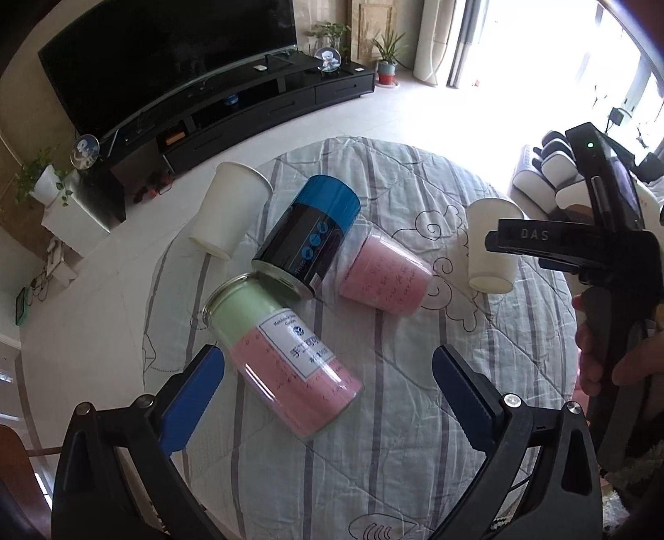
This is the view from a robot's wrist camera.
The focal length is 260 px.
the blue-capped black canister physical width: 60 mm.
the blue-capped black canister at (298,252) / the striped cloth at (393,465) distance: 215 mm.
